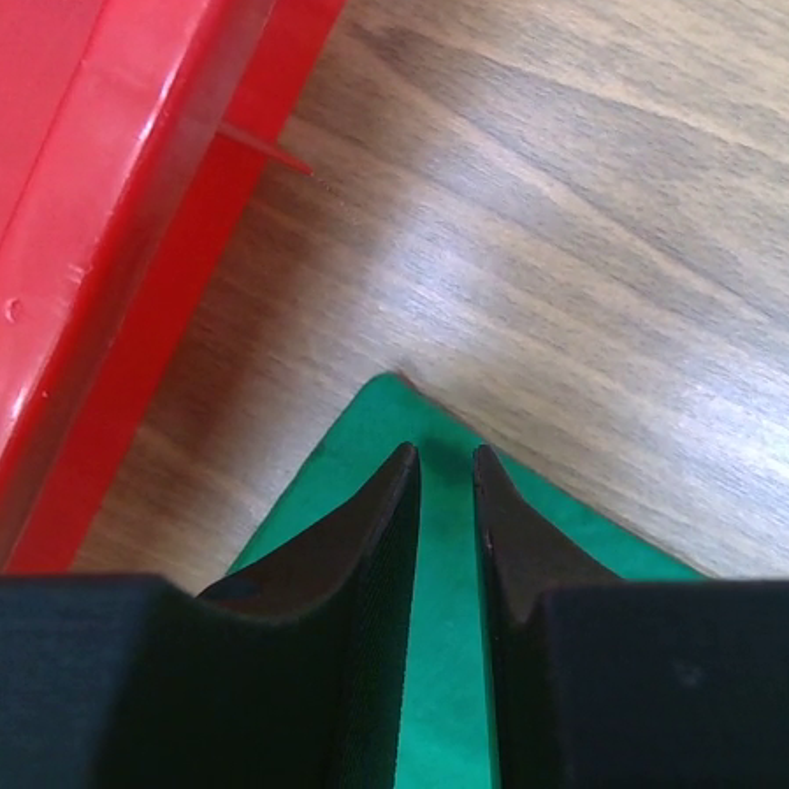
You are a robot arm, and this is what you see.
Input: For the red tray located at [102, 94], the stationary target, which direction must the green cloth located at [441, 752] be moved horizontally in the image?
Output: Left.
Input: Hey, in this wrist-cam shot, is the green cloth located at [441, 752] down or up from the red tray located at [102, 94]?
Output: Down.
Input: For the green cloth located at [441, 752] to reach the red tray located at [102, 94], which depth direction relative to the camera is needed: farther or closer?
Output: Closer.
